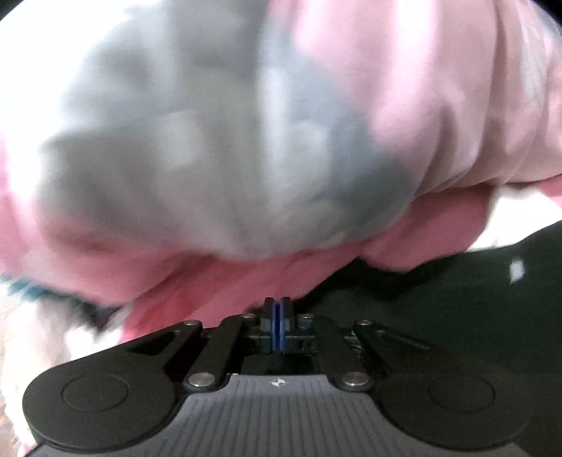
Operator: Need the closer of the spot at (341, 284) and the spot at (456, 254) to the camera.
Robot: the spot at (456, 254)
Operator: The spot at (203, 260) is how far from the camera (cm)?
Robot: approx. 23.8 centimetres
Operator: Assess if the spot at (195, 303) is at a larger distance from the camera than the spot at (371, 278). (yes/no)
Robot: yes
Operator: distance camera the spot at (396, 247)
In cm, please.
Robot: approx. 14.2 centimetres
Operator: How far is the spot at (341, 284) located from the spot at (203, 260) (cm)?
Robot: approx. 13.7 centimetres
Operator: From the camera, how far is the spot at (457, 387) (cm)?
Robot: approx. 4.7 centimetres
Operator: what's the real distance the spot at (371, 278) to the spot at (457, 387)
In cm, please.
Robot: approx. 9.8 centimetres
